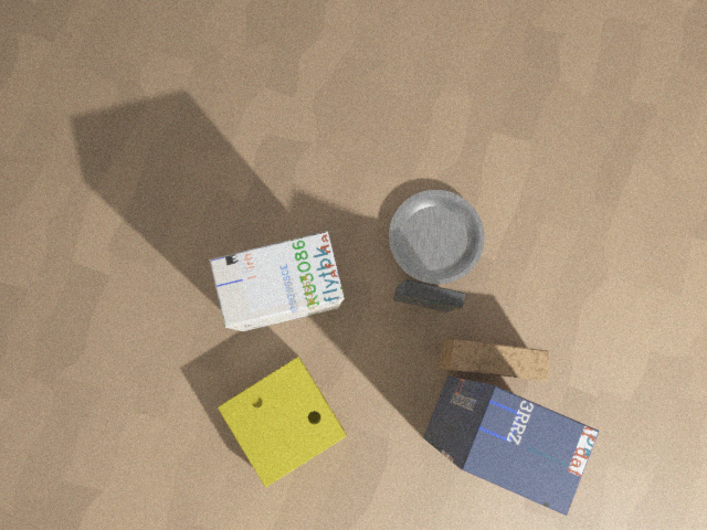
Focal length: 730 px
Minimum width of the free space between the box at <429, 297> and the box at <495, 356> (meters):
0.019
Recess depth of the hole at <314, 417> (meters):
0.015
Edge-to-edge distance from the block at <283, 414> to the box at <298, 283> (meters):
0.025
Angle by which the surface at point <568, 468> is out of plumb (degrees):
90
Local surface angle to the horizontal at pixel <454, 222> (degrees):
1
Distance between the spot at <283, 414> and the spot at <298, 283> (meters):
0.107
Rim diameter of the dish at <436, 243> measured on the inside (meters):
0.059
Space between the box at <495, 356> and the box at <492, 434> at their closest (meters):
0.004
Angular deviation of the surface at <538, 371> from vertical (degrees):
90
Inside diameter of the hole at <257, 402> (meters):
0.007
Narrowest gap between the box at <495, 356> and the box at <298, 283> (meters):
0.074
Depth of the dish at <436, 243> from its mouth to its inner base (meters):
0.008
